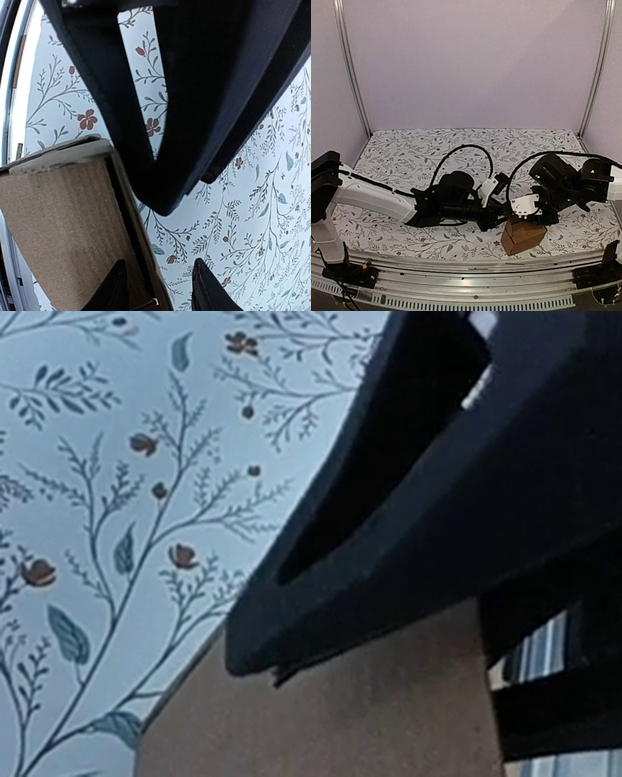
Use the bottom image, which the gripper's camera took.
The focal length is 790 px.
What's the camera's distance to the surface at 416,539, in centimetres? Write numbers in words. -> nine centimetres
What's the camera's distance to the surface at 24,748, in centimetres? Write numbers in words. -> twenty-three centimetres
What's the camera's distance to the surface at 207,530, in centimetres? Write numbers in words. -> thirty-one centimetres
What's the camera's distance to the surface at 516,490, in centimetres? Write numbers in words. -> eight centimetres
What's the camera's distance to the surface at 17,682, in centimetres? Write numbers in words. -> twenty-four centimetres
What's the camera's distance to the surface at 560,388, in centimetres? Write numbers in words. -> seven centimetres
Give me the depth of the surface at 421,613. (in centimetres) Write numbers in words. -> ten centimetres
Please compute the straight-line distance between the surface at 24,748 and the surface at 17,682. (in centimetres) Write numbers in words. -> two centimetres
